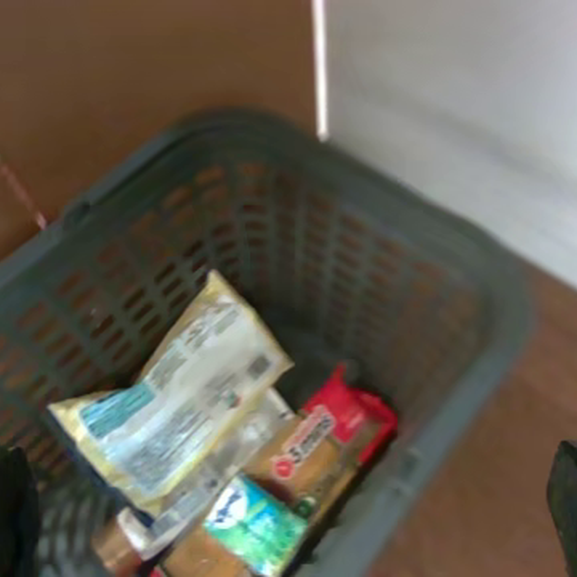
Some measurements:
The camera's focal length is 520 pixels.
- lateral gap from the gripper to the grey basket at 236,199: Left by 2.3 inches.
- forward distance from the jaw tips along the tool axis to the grey basket at 236,199: 16.2 inches.
